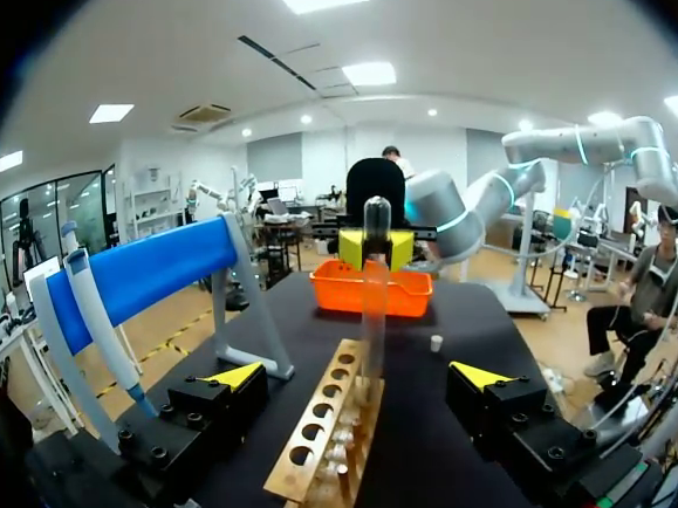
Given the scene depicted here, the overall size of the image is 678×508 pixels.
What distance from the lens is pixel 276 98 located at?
10.942 ft

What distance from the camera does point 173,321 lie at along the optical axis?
200.9 cm

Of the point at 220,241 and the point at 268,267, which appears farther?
the point at 268,267

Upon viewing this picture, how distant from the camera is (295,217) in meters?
2.561

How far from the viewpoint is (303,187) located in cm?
580.9

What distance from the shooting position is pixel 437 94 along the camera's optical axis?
3.019 metres

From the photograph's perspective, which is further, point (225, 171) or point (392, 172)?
point (225, 171)

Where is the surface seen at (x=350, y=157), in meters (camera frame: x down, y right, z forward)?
(-2.181, 0.238, 5.310)

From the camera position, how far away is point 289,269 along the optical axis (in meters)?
3.103

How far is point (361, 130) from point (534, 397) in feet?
18.521

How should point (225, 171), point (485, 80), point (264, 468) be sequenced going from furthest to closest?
point (225, 171)
point (485, 80)
point (264, 468)

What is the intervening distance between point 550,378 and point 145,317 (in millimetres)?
3622

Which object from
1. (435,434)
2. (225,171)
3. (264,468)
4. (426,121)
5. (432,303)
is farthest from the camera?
(225,171)

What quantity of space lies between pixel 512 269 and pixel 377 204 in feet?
13.086

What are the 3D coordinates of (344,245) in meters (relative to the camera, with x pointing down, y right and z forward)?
(-0.007, 0.005, 0.204)

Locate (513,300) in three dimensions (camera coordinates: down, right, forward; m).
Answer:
(0.412, 1.662, 1.926)

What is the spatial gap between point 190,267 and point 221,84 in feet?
11.088

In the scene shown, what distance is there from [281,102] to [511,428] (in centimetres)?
444.7

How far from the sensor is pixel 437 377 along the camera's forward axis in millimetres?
355

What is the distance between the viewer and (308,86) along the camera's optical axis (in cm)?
293.9

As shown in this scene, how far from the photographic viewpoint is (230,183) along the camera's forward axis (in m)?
5.617

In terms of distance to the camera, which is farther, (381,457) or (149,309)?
(149,309)

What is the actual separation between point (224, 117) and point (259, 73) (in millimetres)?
1776
